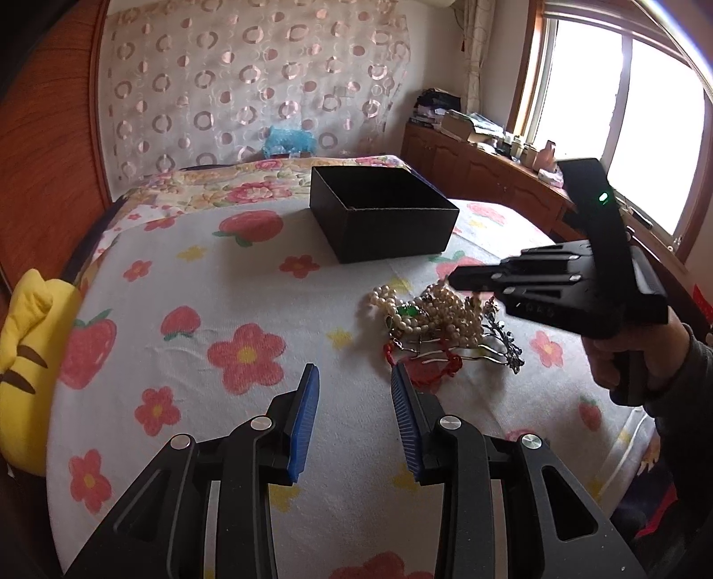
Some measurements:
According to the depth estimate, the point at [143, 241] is 0.25 m from the camera.
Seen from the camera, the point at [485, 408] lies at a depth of 0.16 m.
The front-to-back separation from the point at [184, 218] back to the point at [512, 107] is 1.07 m.
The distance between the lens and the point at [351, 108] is 1.69 m.
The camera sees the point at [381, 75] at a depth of 1.54 m.
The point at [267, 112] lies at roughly 1.53 m from the camera.
